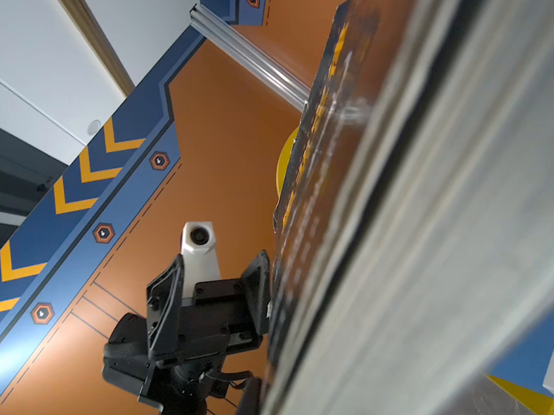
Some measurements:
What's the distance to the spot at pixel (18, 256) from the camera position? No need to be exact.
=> ~73 centimetres.
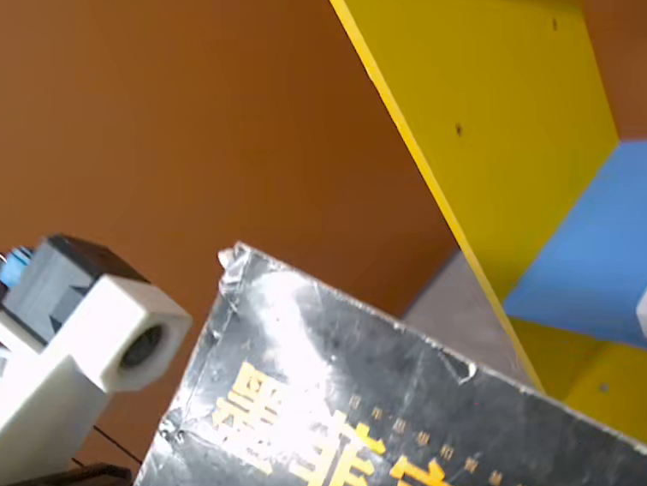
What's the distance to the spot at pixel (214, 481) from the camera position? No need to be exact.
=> ~19 centimetres.
